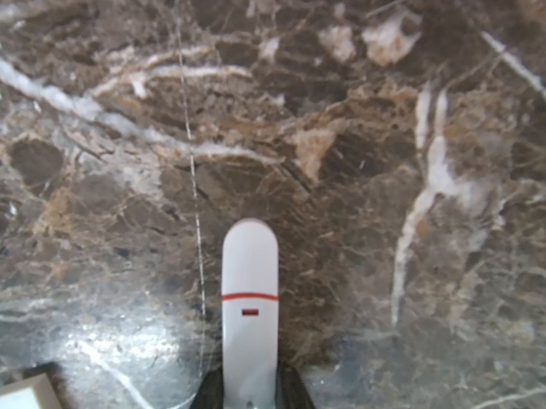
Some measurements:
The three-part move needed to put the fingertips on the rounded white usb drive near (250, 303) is 0.1 centimetres left, 2.8 centimetres up and 0.5 centimetres forward.
